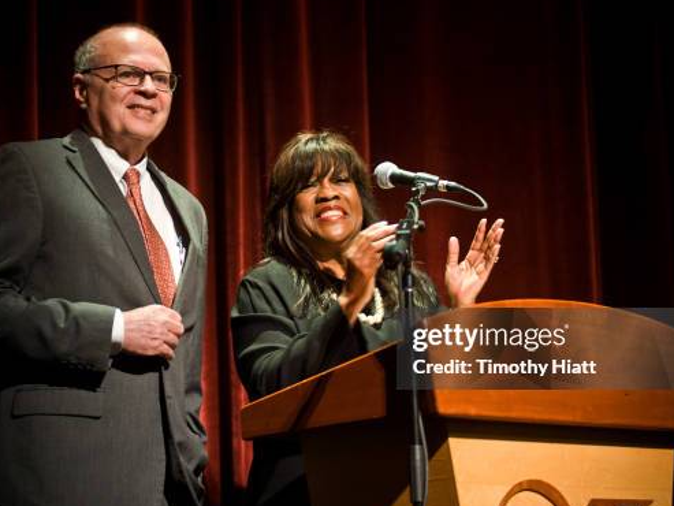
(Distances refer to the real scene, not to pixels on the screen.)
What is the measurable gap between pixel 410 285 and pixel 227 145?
57.4 inches

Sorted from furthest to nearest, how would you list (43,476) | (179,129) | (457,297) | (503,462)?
(179,129)
(457,297)
(43,476)
(503,462)

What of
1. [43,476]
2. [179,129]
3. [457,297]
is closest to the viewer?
[43,476]

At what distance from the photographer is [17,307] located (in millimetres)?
1806

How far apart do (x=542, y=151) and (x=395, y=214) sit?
0.61m

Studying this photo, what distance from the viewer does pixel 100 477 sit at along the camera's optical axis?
72.5 inches

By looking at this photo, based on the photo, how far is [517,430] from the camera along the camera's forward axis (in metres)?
1.43

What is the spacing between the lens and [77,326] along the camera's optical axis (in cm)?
182

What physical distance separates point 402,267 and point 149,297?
63 centimetres

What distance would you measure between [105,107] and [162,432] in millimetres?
777

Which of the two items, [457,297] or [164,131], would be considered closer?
[457,297]

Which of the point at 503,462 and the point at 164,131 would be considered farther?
the point at 164,131

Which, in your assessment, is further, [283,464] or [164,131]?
[164,131]

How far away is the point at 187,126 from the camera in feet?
9.44

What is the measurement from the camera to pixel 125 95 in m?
2.17

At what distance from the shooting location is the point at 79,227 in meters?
1.93

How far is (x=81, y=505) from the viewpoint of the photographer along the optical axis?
71.2 inches

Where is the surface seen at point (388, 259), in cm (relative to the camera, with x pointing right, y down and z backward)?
(9, 1, -158)

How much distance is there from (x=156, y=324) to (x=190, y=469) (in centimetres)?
34

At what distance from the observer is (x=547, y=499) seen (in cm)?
142

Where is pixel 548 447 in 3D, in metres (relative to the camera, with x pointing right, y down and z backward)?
(0.33, 0.31, -1.44)

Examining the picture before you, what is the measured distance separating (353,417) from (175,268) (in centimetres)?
78

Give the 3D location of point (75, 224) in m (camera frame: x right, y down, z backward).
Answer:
(-0.55, -0.06, -1.93)
